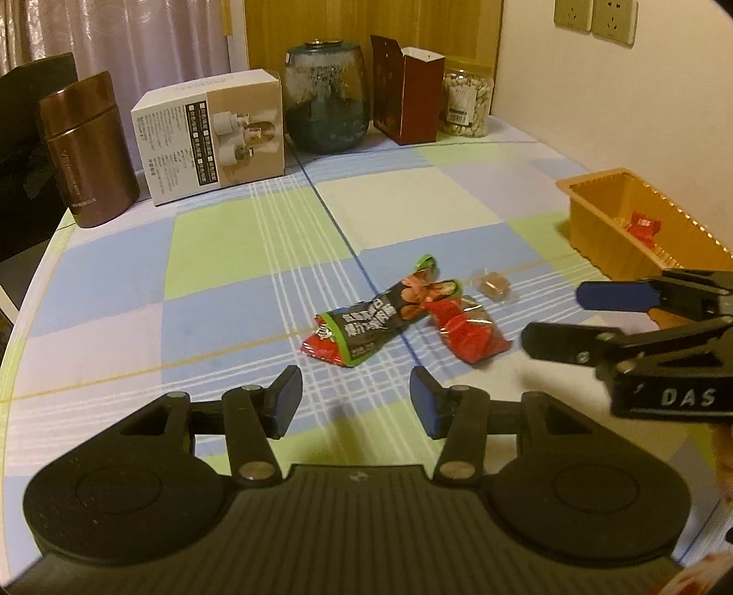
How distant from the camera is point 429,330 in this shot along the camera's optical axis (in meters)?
0.249

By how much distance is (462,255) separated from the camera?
12.26 inches

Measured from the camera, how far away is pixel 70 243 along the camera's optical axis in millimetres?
334

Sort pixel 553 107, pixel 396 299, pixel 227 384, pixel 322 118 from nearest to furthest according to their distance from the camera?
pixel 227 384, pixel 396 299, pixel 322 118, pixel 553 107

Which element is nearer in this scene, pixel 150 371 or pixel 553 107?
pixel 150 371

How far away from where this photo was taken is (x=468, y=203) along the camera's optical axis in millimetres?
378

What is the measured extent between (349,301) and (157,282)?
0.599 feet

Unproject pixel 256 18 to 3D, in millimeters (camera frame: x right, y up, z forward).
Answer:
(-152, 414, 384)

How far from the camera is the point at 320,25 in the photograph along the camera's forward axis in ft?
1.400

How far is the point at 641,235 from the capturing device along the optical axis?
1.019 ft

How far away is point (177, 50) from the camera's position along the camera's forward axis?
0.891 meters

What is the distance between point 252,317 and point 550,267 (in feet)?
0.916

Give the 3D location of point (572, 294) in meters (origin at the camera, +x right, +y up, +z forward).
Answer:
(0.200, -0.004, 0.273)

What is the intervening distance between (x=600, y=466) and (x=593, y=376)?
20.8 cm

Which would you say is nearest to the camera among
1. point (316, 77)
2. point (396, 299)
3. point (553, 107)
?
point (396, 299)

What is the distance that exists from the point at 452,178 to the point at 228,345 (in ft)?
1.126

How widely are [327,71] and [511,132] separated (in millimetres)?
399

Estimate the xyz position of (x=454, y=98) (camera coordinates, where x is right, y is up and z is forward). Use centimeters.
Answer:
(16.4, 32.2, 49.5)

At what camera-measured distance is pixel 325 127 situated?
1.422ft

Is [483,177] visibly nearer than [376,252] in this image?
No

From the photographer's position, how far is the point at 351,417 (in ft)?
0.664

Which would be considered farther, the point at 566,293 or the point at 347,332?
the point at 566,293

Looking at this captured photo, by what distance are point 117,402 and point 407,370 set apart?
0.212 metres
